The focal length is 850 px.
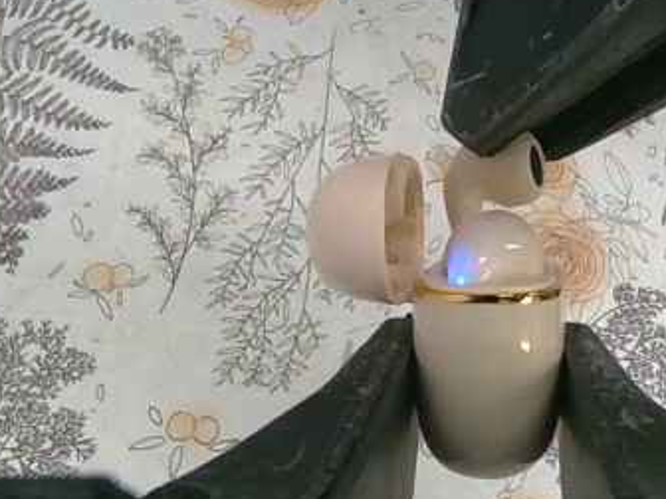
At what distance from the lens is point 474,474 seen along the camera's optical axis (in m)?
0.122

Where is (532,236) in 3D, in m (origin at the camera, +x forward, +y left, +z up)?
(0.123, -0.030, 0.002)

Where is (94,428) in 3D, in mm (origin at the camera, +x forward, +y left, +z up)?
(291, 74, -57)

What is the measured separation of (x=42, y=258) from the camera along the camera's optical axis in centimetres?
31.7

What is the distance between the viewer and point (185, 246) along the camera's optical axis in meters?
0.319

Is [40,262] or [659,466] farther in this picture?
[40,262]

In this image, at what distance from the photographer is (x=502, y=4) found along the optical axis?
0.437 ft

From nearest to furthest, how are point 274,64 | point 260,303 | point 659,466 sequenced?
point 659,466 → point 260,303 → point 274,64

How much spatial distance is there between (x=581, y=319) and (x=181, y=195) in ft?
0.508

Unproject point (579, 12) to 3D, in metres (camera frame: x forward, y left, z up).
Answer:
(0.115, -0.034, 0.033)

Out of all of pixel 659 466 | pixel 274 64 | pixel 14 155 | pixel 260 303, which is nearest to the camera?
pixel 659 466

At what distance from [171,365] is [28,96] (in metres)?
0.121

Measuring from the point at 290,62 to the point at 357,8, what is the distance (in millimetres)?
41

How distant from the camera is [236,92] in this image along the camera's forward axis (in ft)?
1.141

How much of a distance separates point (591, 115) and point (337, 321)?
7.15 inches

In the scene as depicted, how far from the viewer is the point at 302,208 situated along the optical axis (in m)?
0.327

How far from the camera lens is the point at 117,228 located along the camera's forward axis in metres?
0.321

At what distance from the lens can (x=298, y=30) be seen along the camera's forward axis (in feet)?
1.188

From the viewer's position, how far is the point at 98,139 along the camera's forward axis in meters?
0.337

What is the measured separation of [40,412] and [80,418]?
0.012m

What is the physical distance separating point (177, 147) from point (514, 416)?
0.243m

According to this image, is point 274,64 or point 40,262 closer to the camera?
point 40,262
